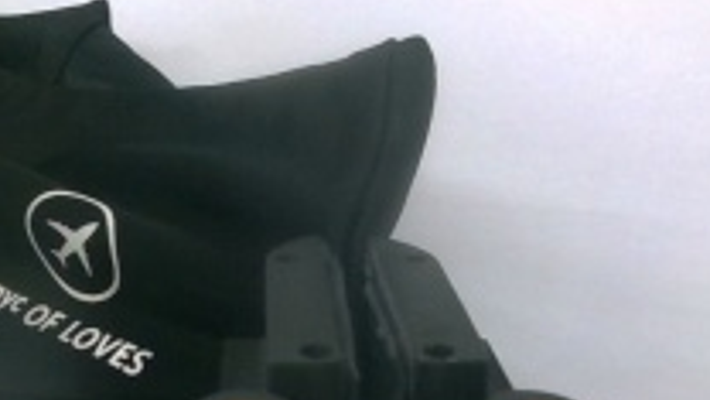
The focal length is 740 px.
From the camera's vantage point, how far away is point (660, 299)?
0.190m

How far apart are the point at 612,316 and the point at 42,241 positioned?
136mm

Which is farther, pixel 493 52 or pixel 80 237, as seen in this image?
pixel 493 52

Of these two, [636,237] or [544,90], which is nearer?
[636,237]

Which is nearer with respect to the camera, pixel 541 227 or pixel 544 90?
pixel 541 227

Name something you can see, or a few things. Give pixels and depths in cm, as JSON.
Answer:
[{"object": "hem", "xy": [394, 169], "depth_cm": 18.4}, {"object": "white logo", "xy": [73, 251], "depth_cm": 15.3}]

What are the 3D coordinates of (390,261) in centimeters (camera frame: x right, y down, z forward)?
(0.5, 0.9, 10.3)

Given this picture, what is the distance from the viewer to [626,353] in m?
0.180

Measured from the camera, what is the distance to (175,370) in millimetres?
135

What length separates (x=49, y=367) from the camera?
13.3 cm

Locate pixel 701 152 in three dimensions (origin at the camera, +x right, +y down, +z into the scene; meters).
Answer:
(0.099, -0.013, 0.226)

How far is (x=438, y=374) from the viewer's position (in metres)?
0.076

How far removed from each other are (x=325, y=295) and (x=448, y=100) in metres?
0.170

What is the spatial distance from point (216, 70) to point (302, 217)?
0.401ft

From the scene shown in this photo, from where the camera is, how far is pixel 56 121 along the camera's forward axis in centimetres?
18.9

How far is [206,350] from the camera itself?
142mm

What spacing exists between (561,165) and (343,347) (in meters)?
0.161

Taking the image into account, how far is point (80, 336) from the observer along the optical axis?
0.455 feet
